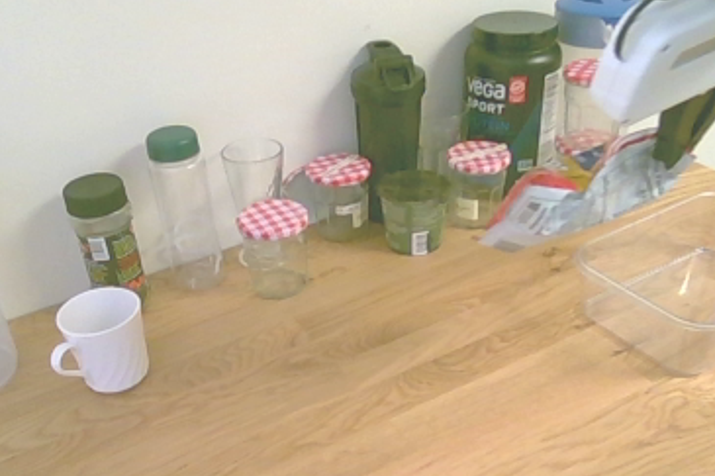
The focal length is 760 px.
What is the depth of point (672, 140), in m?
0.593
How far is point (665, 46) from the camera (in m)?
0.455
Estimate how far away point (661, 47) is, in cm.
45.7
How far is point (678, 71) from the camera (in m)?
0.484
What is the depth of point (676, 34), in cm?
45.1
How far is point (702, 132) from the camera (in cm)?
58.5
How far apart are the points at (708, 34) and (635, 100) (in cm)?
5.4
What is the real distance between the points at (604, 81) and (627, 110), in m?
0.026
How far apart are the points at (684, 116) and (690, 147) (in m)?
0.042
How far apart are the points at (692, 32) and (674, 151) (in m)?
0.157
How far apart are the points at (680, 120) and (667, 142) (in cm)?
3.2
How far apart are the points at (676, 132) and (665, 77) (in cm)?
11.4
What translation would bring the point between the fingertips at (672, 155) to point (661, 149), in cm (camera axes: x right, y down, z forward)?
-1.1, -0.4, -0.4
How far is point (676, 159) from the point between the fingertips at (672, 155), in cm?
1.8
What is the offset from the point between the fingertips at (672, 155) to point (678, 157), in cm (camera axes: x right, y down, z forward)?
-0.3, 0.5, -1.7
